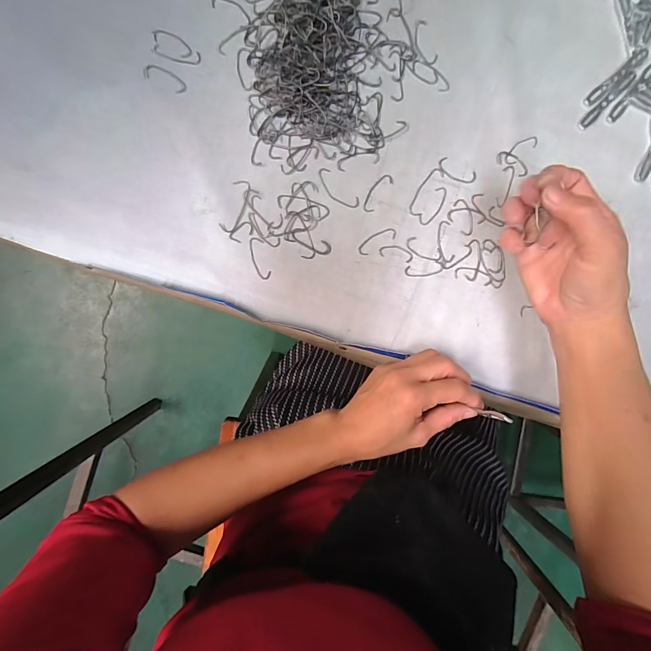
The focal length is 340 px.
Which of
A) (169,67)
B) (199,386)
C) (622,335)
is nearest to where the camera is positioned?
(622,335)

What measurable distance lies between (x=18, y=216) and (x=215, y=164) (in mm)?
192

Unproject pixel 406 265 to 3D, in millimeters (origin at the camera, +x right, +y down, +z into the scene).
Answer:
(79, -58, 335)

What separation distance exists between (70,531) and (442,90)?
47.3 centimetres

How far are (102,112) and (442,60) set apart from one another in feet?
1.04

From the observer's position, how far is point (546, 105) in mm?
331

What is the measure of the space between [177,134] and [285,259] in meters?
0.15

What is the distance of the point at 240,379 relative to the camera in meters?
1.18

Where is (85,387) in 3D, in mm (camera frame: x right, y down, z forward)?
(-797, 205, 1145)

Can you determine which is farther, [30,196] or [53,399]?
[53,399]

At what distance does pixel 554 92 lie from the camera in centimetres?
33.0

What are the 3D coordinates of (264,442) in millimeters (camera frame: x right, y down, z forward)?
(-52, 100, 293)

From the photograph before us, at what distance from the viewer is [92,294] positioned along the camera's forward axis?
3.678 ft

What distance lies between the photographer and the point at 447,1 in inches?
12.56

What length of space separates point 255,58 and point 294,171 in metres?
0.11

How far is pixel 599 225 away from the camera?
0.22 meters

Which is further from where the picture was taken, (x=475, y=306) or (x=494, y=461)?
(x=494, y=461)

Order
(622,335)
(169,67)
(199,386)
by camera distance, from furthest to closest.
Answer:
(199,386)
(169,67)
(622,335)

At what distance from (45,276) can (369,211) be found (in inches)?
49.46

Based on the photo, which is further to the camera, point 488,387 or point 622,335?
point 488,387

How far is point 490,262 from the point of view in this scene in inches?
13.31

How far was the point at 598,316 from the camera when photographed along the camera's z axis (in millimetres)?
237

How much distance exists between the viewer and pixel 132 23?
31.3 centimetres
